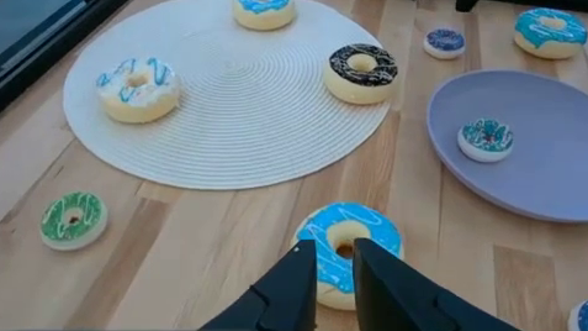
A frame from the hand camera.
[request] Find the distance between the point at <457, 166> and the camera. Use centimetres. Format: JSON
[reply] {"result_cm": 35.9}
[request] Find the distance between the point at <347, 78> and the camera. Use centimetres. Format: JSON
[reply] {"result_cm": 41.1}
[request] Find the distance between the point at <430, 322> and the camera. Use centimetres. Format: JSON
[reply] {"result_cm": 6.0}
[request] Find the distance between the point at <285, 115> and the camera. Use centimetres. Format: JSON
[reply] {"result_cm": 41.4}
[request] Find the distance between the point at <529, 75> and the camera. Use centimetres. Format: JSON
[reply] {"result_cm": 42.4}
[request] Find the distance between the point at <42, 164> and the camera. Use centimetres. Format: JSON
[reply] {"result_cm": 36.5}
